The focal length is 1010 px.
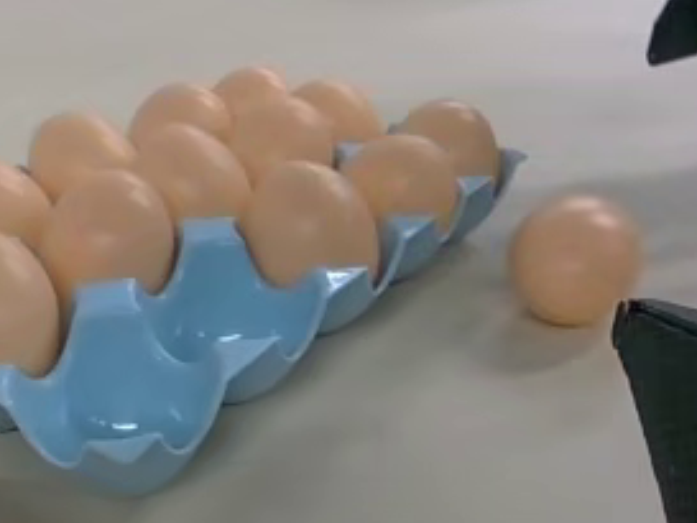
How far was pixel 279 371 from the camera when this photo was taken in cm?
26.6

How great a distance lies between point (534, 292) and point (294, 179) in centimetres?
8.3

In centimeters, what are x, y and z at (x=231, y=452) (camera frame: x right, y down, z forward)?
(-3.1, 5.0, 26.3)

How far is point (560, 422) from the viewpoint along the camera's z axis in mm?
283

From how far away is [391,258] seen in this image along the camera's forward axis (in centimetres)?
31.2

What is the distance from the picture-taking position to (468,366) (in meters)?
0.31

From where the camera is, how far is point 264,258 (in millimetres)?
302

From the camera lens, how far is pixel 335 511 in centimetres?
24.4

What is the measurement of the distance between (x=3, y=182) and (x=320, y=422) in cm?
12.7

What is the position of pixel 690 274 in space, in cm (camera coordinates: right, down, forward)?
(11.7, 0.4, 37.0)

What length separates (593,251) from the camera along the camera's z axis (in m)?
0.32

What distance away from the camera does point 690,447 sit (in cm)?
9.4

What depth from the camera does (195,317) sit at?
0.28 metres

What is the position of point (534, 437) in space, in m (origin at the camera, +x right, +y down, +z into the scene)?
(0.048, 0.047, 0.276)
